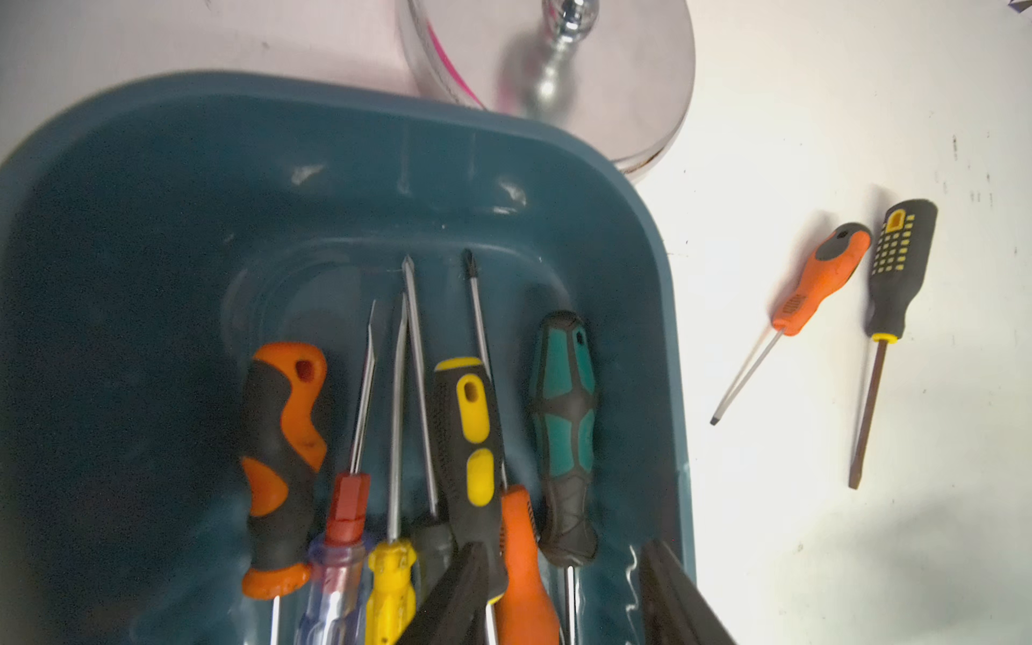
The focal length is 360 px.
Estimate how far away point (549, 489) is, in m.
0.151
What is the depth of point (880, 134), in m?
0.283
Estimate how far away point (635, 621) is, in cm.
14.1
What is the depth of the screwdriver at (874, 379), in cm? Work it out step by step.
Actual span ≈ 19.7 cm
Edge pixels: (852, 487), (913, 200)
Span in the image = √((913 − 852)² + (487 − 200)²) = 293 px
Distance from the camera = focal length × actual span / span in the image = 360 × 19.7 / 293 = 24.2 cm
